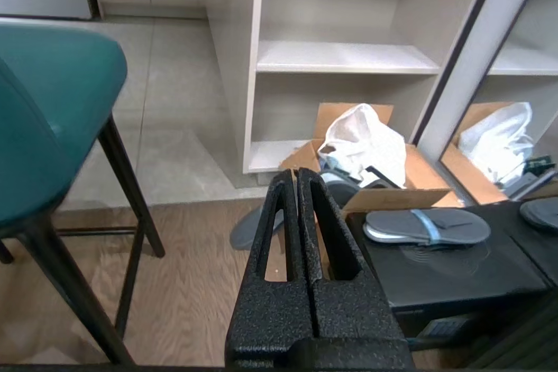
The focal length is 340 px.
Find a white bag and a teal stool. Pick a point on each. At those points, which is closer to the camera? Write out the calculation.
White bag: at (495, 142), depth ≈ 103.2 cm
Teal stool: at (2, 174), depth ≈ 29.5 cm
Depths: 29.5 < 103.2
Closer: teal stool
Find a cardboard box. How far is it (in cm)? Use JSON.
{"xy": [484, 191], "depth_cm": 95.3}
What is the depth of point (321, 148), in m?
0.967
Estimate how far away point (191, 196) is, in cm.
112.4
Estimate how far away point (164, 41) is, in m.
2.034
